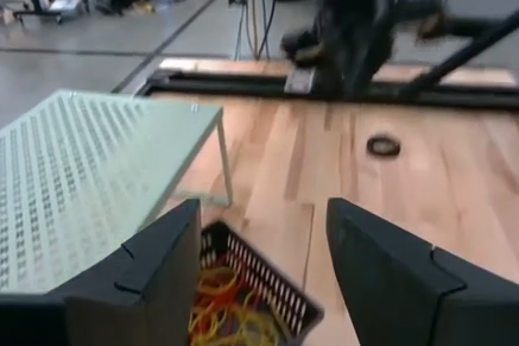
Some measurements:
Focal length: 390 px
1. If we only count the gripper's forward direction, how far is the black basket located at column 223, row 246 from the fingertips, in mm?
approx. 274 mm
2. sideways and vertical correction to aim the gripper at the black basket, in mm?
20 mm to the left, then 202 mm down
